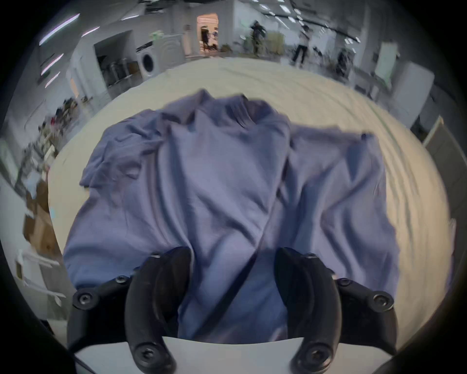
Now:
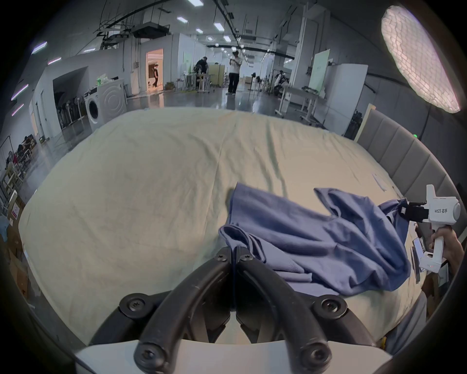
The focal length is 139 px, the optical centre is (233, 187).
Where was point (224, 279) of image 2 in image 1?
on the gripper
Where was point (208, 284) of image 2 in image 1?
on the gripper
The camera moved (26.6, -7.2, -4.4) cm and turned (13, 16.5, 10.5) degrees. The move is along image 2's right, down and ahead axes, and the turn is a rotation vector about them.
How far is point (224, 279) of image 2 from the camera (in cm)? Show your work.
In image 1: it moves with the camera, so can't triangulate
Depth ≈ 7.5 cm
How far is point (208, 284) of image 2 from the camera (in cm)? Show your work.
In image 1: it moves with the camera, so can't triangulate
Depth ≈ 6.2 cm
